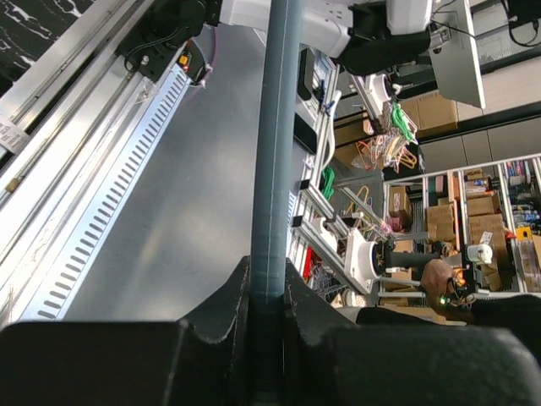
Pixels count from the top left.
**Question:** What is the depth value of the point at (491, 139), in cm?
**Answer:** 365.7 cm

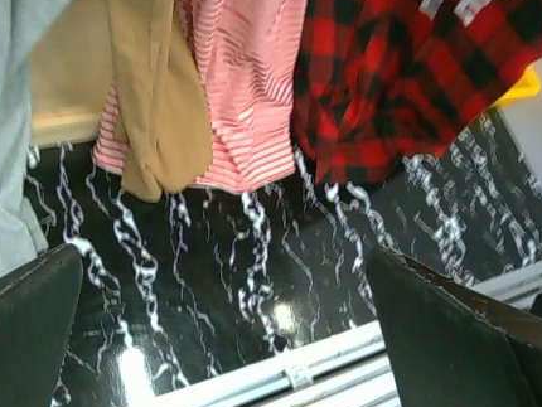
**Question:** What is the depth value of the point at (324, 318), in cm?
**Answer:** 61.6 cm

